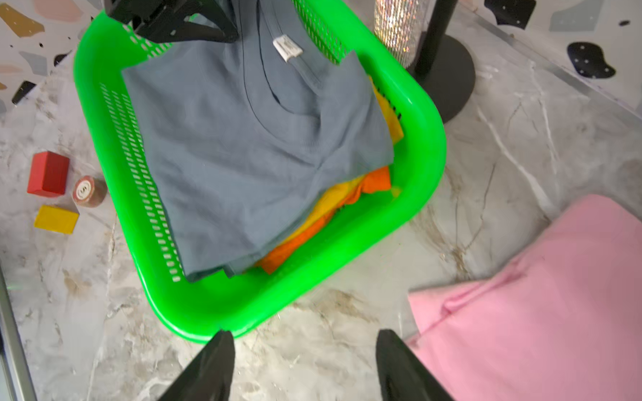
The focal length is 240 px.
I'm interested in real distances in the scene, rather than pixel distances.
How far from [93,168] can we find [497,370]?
1.795 ft

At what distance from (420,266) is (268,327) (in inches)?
6.81

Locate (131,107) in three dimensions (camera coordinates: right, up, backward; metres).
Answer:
(-0.213, 0.097, -0.260)

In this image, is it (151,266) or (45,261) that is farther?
(45,261)

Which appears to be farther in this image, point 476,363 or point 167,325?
point 476,363

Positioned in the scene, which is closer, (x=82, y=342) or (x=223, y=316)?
(x=223, y=316)

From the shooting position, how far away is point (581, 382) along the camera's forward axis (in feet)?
0.708

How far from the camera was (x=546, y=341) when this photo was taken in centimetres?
22.5

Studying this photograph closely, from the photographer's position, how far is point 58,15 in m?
0.412

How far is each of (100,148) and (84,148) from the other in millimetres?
230

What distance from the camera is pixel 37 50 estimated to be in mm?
422

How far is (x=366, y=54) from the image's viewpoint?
20.6 cm

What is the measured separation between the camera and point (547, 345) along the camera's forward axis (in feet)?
0.736

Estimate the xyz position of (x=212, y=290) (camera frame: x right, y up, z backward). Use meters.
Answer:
(-0.100, -0.077, -0.216)

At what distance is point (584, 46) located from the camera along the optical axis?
0.271 meters

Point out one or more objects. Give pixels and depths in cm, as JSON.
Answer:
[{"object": "basket", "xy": [426, 157], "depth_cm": 18.2}, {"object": "pink shirt", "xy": [545, 307], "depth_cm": 22.4}]

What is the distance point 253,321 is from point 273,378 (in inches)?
4.81

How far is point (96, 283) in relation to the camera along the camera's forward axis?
30.5 centimetres
